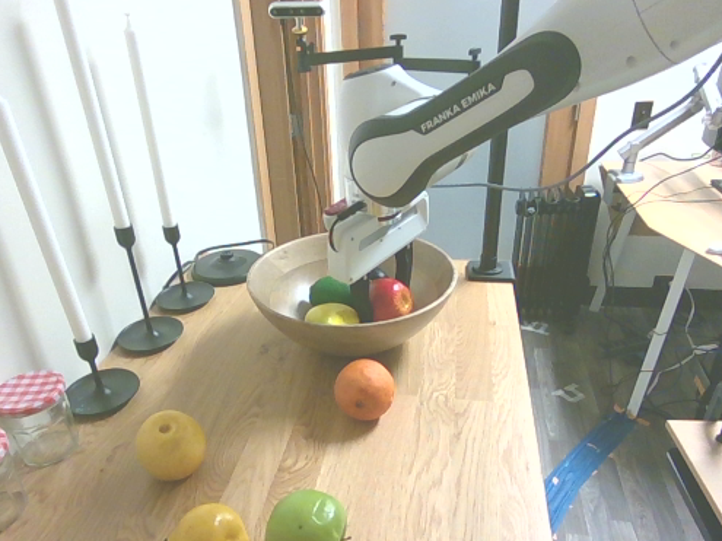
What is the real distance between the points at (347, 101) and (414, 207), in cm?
20.0
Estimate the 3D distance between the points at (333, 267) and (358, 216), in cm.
7.5
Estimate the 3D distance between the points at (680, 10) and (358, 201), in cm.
39.9
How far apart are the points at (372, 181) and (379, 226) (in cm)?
16.7
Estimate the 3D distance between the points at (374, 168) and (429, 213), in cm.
27.1
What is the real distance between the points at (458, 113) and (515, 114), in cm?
5.3
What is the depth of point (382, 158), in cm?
59.9
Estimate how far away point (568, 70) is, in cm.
48.6
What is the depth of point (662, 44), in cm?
46.9
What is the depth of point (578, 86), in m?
0.499
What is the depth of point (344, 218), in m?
0.737
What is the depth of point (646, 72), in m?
0.496
